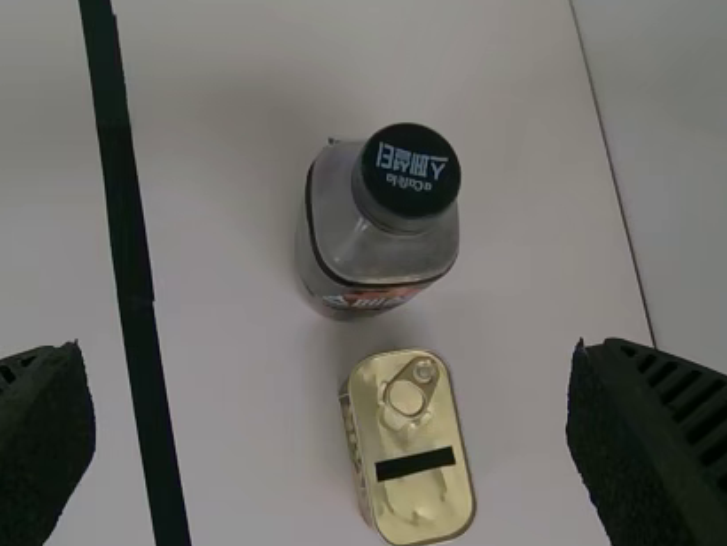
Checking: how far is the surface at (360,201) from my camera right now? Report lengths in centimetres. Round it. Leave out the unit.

27

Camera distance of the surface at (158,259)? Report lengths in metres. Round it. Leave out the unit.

0.40

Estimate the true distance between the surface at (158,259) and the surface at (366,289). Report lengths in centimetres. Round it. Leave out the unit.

15

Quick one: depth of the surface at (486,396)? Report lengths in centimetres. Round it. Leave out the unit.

42

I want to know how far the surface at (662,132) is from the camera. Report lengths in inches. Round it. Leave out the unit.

16

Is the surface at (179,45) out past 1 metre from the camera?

no

